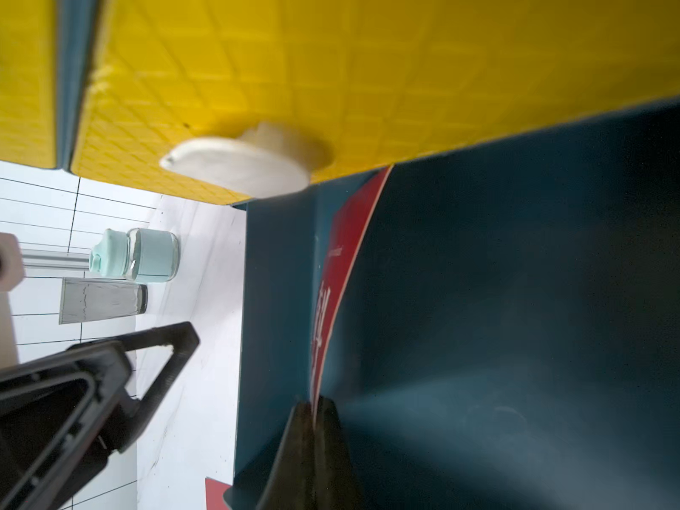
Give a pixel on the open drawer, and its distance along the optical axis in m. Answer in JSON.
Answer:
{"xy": [277, 309], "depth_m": 0.188}

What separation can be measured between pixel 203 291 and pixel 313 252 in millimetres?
236

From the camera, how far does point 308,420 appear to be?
3.25 inches

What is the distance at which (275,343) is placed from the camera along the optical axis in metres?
0.187

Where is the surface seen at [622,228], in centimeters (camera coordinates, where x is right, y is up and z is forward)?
(9.8, 0.9, 10.9)

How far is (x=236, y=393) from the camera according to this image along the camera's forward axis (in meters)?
0.291

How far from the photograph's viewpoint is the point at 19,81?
0.049 m

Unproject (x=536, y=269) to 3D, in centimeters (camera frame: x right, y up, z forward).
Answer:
(8.0, -0.6, 12.5)

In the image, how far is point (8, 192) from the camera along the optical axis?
17.25 inches

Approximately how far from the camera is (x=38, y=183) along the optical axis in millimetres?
441

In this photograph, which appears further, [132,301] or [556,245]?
[132,301]

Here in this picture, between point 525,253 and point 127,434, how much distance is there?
0.225 metres

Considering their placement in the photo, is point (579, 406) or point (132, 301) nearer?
point (579, 406)

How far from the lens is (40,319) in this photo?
585 millimetres

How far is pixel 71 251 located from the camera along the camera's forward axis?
620 millimetres

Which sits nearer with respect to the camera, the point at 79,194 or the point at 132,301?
the point at 79,194

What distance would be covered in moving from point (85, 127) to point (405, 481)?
193 mm
